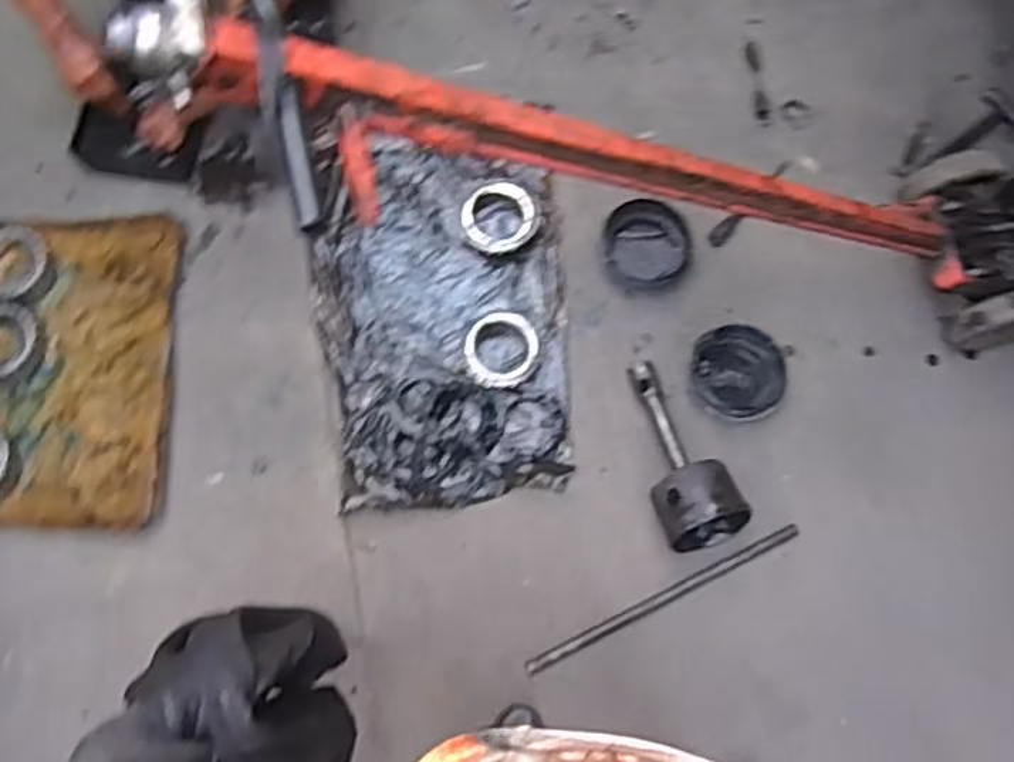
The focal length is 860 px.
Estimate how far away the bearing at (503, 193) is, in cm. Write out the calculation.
Endpoints: (460, 218), (541, 218)
Physical size ≈ 14.8 cm
Apparent size = 541 - 460 = 81 px
Depth = focal length * physical size / apparent size = 860 * 14.8 / 81 = 157.1 cm
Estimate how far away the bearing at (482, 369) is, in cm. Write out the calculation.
Endpoints: (501, 311), (501, 389)
Physical size ≈ 13.6 cm
Apparent size = 389 - 311 = 78 px
Depth = focal length * physical size / apparent size = 860 * 13.6 / 78 = 149.9 cm
